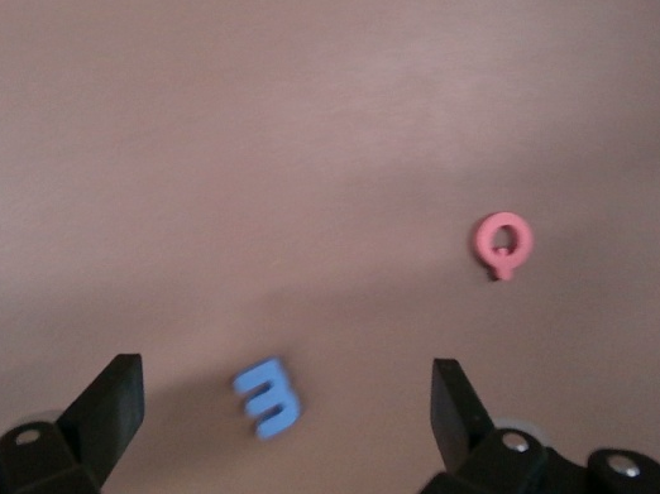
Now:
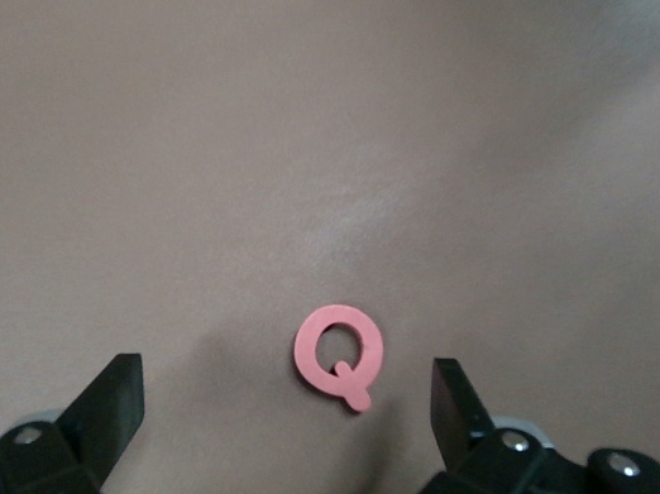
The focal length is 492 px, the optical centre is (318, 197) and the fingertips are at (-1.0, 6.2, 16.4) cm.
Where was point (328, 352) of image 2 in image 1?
[495, 241]
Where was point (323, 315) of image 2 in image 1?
[496, 218]
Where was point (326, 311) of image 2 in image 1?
[499, 216]
